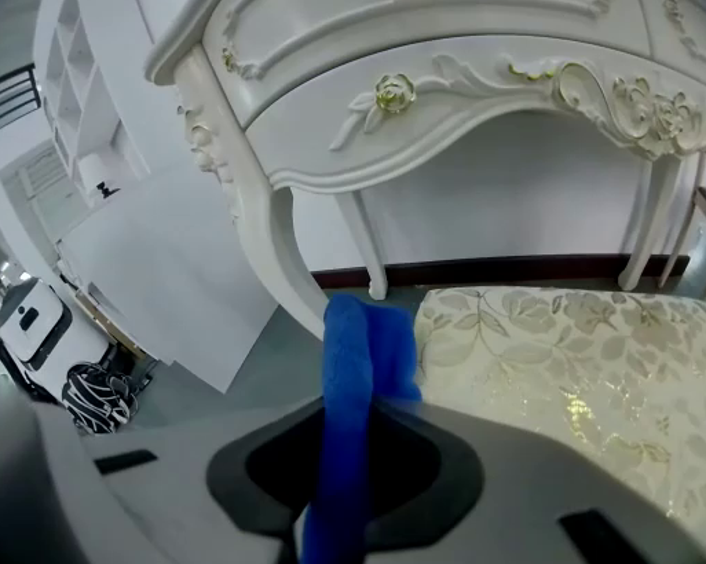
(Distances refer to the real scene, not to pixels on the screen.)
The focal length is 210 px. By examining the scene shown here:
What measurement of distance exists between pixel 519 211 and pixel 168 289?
1095 millimetres

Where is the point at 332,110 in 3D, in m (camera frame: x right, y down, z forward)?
(-0.015, -0.128, 0.130)

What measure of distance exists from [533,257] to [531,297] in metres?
0.638

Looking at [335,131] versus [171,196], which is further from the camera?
[171,196]

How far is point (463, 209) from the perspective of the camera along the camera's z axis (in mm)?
558

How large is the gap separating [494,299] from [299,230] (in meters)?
0.754

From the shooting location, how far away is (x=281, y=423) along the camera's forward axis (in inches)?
2.72

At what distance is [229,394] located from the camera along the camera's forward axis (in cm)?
66.9

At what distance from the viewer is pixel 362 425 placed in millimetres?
87

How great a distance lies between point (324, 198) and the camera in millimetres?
665

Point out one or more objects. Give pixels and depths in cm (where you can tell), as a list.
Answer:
- cream floral cushioned seat [592, 374]
- blue fabric cloth [351, 388]: 9.4 cm

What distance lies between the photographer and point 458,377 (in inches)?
4.14

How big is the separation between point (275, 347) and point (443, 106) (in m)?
0.854

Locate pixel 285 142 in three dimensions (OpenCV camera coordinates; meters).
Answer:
(-0.059, -0.125, 0.162)

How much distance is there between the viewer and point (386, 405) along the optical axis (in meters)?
0.088

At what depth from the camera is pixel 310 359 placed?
698mm

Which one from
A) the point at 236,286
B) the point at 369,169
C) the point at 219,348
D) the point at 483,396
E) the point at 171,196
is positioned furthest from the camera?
the point at 236,286

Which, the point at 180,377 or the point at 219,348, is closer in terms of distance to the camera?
the point at 219,348
